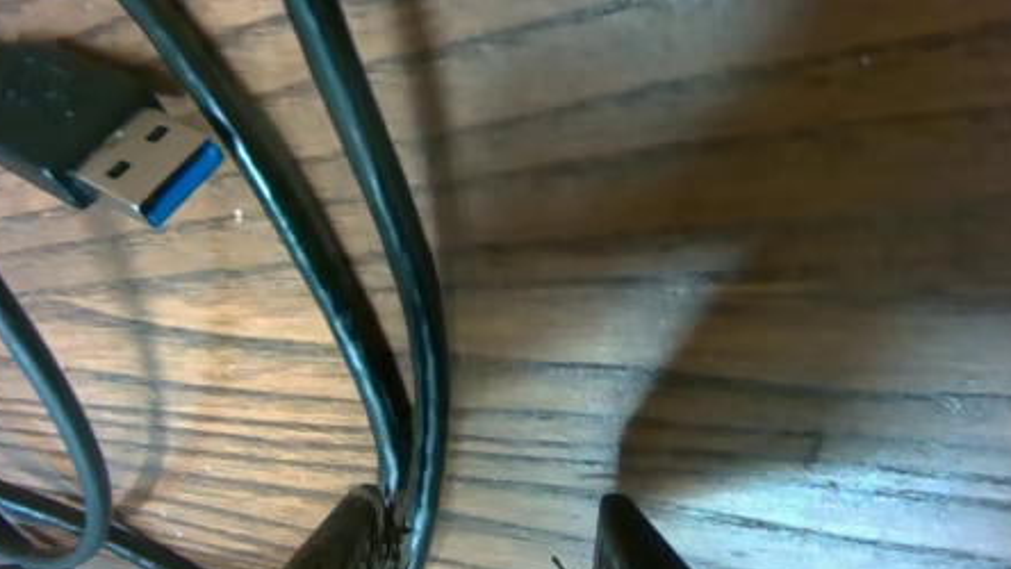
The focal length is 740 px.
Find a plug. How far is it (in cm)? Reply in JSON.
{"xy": [60, 114], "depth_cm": 9.2}
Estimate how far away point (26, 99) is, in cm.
9.4
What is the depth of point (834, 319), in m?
0.078
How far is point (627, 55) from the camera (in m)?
0.073
